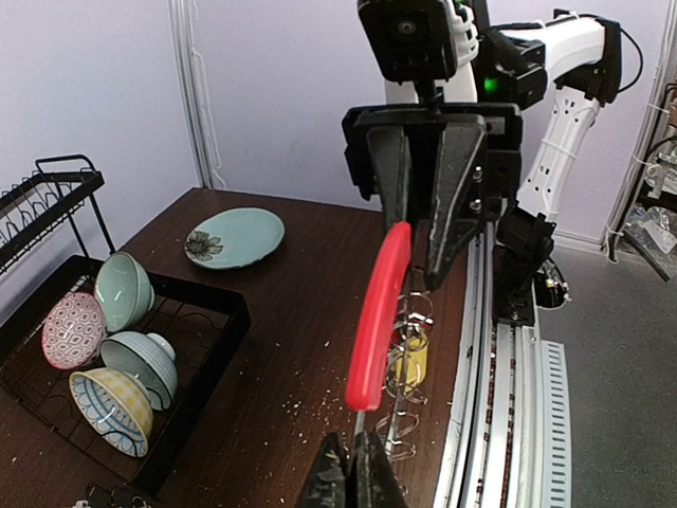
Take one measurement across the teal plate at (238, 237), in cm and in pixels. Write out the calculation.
True size ≈ 19.5 cm
Edge pixels: (186, 252), (283, 225)
Size in pixels = √((283 − 186)² + (252 − 225)²) = 101 px
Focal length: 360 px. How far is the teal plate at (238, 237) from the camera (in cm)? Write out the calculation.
Depth = focal length × true size ÷ size in pixels = 360 × 19.5 ÷ 101 = 69.5 cm
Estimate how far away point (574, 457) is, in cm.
32.7
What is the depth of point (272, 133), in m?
0.784
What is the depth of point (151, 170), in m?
0.724
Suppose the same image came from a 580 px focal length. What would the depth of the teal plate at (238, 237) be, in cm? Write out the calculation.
Depth = focal length × true size ÷ size in pixels = 580 × 19.5 ÷ 101 = 112.0 cm
